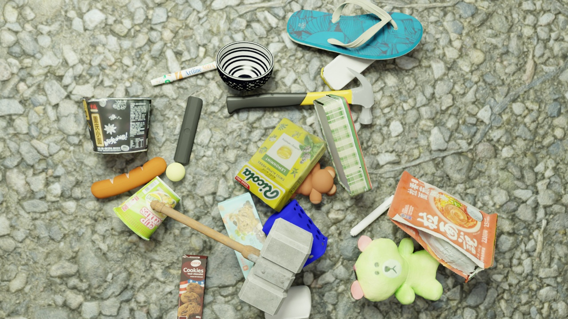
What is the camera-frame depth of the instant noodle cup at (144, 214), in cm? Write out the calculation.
Edge pixels: (168, 185), (128, 227)
Real span across the line of sight ≈ 12.1 cm
Apparent span = √((168 - 128)² + (227 - 185)²) = 58 px
Focal length ≈ 410 px
Distance from the camera = focal length · real span / apparent span = 410 · 12.1 / 58 = 85.5 cm
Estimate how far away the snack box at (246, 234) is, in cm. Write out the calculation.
Edge pixels: (220, 202), (247, 275)
Real span across the line of sight ≈ 17.0 cm
Apparent span = √((247 - 220)² + (275 - 202)²) = 78 px
Distance from the camera = focal length · real span / apparent span = 410 · 17.0 / 78 = 89.4 cm
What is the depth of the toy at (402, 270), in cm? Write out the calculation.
Edge pixels: (351, 287), (442, 287)
Real span across the line of sight ≈ 20.0 cm
Apparent span = 442 - 351 = 91 px
Distance from the camera = focal length · real span / apparent span = 410 · 20.0 / 91 = 90.1 cm
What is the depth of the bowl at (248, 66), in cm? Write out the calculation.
Edge pixels: (216, 66), (273, 66)
Real span across the line of sight ≈ 12.3 cm
Apparent span = 273 - 216 = 57 px
Distance from the camera = focal length · real span / apparent span = 410 · 12.3 / 57 = 88.5 cm
